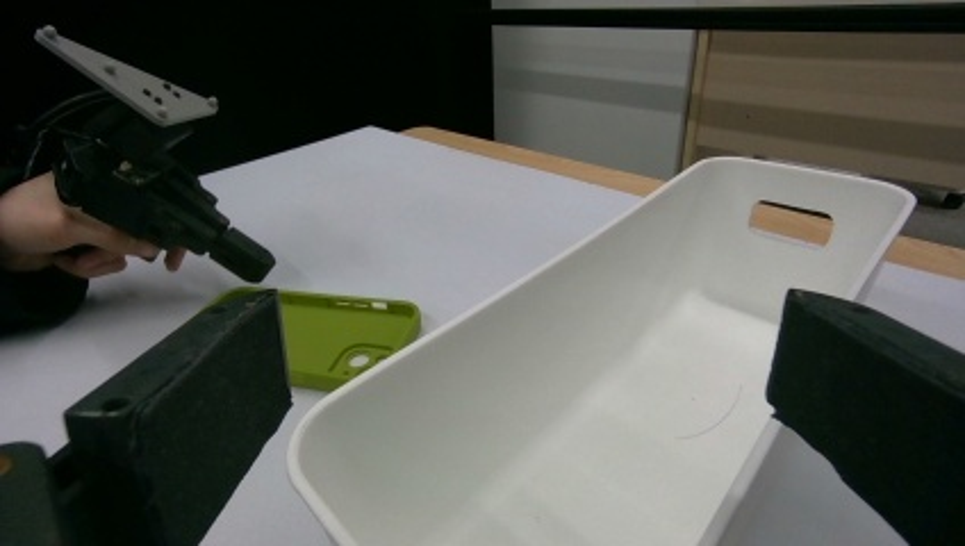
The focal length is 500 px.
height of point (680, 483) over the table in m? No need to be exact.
0.00 m

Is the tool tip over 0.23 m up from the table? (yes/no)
No

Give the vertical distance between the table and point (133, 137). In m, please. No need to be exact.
0.12 m

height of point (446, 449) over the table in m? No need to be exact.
0.04 m

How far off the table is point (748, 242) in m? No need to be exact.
0.05 m

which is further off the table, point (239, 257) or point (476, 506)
Point (239, 257)

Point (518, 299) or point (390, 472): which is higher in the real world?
Point (518, 299)

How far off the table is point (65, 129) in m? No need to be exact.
0.13 m

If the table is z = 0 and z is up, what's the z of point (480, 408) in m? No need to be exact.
0.05 m

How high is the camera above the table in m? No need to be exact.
0.19 m

